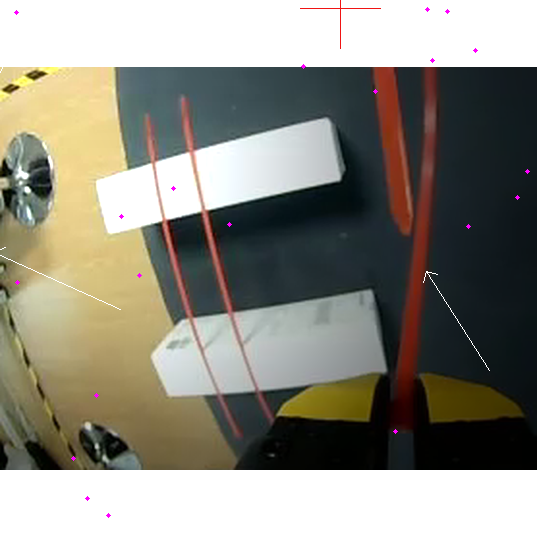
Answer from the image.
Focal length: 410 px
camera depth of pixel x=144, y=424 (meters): 1.8
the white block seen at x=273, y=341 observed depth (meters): 0.5
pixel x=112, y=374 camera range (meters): 1.7
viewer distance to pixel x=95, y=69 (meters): 1.3
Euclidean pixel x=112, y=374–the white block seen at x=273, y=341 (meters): 1.5
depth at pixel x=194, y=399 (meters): 1.7
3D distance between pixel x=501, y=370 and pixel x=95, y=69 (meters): 1.6
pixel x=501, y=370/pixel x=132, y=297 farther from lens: pixel x=132, y=297
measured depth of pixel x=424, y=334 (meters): 0.5
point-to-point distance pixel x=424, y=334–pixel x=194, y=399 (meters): 1.3
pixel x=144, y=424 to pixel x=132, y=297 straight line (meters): 0.6
